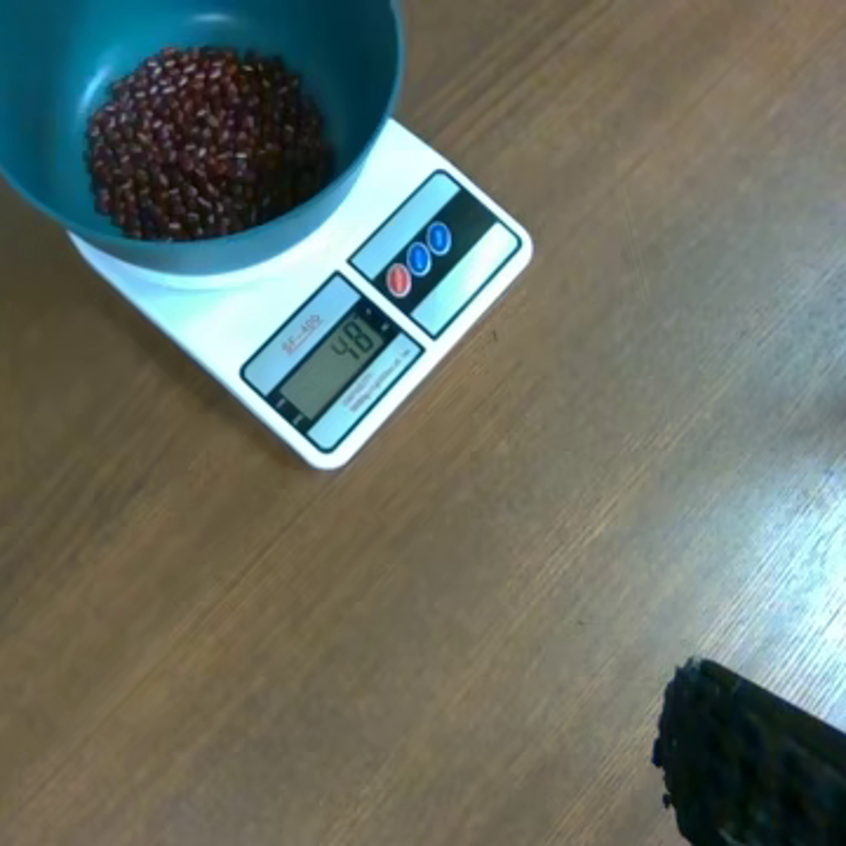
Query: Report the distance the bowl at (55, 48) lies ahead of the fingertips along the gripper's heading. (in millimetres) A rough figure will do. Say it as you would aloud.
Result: Three hundred millimetres.
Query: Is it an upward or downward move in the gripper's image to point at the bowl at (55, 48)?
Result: Up.
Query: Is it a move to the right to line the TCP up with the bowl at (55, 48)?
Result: No.
